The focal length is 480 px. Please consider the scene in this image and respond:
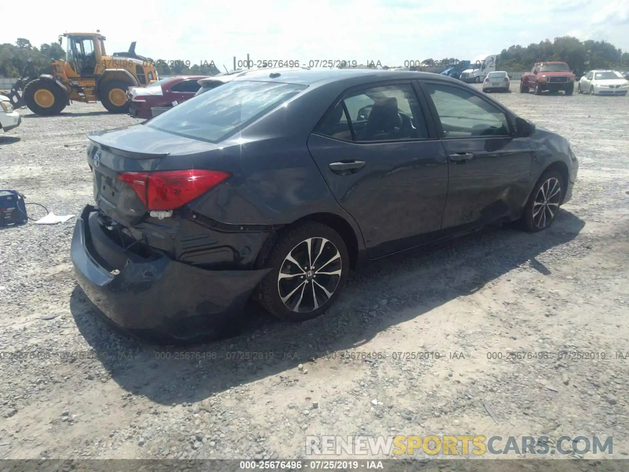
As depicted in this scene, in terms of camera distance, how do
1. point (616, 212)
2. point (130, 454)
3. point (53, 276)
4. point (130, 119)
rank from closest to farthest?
point (130, 454)
point (53, 276)
point (616, 212)
point (130, 119)

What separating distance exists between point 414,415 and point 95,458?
1.61 meters

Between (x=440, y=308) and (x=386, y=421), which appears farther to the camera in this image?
(x=440, y=308)

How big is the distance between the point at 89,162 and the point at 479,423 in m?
3.01

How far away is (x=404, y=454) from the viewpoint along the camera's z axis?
2.35m

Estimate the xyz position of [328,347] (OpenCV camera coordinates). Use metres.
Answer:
(0.09, 0.74, 3.19)

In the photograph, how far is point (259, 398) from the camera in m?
2.70

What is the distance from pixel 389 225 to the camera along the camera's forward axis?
3717 mm

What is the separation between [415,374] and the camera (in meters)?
2.92

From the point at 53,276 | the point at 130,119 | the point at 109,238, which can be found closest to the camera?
the point at 109,238

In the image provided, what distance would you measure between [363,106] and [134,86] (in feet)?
58.4

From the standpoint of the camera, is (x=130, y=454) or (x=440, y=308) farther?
(x=440, y=308)

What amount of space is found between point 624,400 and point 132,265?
116 inches

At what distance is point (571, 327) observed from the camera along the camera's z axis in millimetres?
3434

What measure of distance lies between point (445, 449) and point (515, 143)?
3.22m

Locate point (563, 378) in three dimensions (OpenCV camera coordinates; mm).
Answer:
(1507, 860, 2898)

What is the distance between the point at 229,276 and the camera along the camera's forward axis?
9.61 ft

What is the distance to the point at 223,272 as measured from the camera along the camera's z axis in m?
2.91

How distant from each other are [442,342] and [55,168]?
7.74 meters

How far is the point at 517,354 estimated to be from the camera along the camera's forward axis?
3131mm

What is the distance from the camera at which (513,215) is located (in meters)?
4.88

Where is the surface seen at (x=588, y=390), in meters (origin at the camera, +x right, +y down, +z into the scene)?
(1.60, 0.90, 2.80)

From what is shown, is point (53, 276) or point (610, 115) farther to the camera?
point (610, 115)
